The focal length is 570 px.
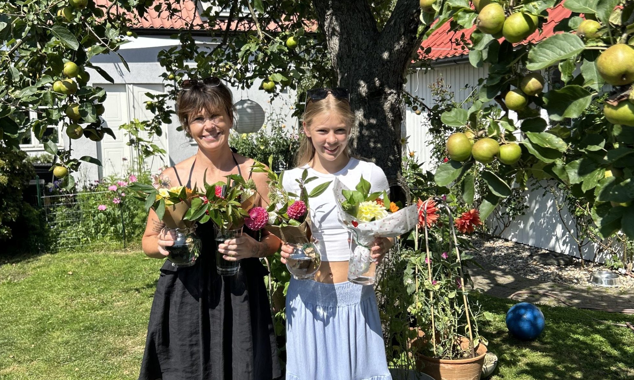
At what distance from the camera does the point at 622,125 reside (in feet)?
3.62

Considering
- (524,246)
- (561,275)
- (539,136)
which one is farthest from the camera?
(524,246)

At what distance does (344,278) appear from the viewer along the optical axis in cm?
233

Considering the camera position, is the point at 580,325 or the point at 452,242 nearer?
the point at 452,242

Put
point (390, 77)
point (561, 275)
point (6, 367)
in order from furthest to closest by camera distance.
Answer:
1. point (561, 275)
2. point (6, 367)
3. point (390, 77)

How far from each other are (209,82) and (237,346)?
3.53 feet

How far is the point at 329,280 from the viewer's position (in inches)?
91.8

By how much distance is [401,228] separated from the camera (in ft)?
6.79

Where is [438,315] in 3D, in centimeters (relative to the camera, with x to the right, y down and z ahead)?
(70, 72, 325)

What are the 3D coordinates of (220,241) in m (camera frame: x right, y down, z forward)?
(-0.37, 0.20, 2.17)

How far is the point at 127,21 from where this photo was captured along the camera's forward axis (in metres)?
4.50

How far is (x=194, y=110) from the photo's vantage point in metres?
2.25

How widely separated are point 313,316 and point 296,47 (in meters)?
1.62

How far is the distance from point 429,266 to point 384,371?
101cm

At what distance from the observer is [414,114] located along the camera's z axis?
32.8 ft

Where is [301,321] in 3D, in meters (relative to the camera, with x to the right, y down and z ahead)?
(-0.06, 0.54, 2.31)

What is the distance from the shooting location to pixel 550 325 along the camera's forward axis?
452cm

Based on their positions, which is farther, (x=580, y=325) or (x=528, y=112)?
(x=580, y=325)

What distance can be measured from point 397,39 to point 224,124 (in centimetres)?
142

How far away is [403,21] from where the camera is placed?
3.23m

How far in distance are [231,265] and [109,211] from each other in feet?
20.4

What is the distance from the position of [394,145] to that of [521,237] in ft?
15.5

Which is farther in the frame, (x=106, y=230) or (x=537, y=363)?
(x=106, y=230)
